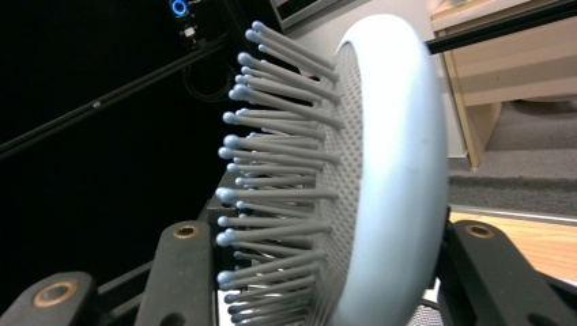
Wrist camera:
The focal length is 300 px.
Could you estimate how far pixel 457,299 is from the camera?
roughly 7.1 cm
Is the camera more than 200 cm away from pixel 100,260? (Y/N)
N
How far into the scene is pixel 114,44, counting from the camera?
roughly 111.1 cm
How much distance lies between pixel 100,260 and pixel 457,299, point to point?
roughly 135.0 cm
